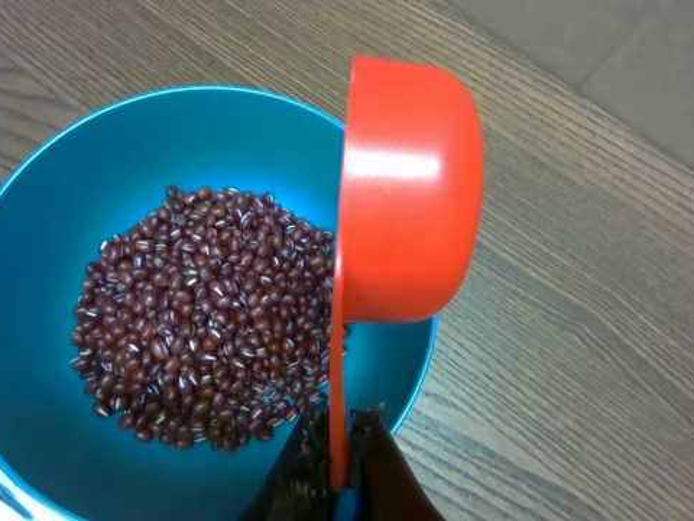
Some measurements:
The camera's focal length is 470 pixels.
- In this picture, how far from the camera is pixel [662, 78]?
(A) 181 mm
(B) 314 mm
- B
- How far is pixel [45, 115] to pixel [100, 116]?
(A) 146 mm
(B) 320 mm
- A
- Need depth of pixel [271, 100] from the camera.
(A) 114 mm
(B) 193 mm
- B
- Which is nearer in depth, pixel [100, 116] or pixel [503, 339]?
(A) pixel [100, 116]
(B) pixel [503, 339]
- A
